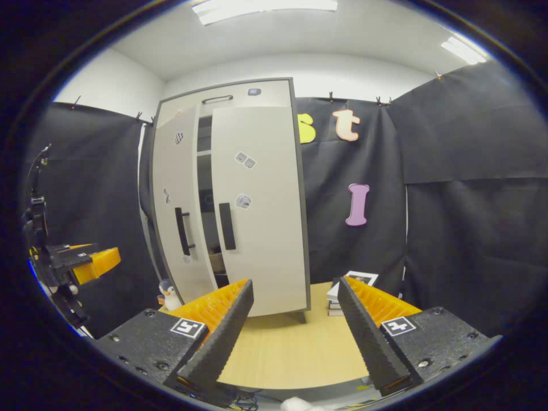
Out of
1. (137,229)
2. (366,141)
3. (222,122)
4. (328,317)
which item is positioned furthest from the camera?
(366,141)

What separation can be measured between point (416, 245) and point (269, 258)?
1.09 meters

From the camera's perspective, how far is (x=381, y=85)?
108.4 centimetres

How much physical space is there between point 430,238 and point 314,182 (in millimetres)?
875

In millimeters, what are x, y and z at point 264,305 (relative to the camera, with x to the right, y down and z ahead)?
(-40, 392, 548)

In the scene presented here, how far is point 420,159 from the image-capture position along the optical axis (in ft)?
2.75

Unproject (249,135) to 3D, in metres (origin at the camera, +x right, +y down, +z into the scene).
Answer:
(-0.076, -0.232, 0.495)

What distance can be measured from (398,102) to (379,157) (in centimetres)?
58.0

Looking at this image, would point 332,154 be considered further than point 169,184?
Yes

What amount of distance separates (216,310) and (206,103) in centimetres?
69.4

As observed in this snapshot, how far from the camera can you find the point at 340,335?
1.609 ft

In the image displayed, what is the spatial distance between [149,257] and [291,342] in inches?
40.37

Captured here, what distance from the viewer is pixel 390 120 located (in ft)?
3.40

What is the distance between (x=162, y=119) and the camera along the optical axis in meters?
0.53

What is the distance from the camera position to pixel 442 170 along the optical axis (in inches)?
26.06

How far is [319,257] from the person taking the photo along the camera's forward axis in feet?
3.76

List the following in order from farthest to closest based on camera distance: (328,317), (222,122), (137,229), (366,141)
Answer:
(366,141), (137,229), (328,317), (222,122)

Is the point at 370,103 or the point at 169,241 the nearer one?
the point at 169,241

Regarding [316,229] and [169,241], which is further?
[316,229]

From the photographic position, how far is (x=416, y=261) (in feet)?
3.07

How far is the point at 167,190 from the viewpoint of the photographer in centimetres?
50.7

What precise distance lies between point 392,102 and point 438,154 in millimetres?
682

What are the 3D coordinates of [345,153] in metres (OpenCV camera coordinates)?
(0.471, -0.401, 1.105)
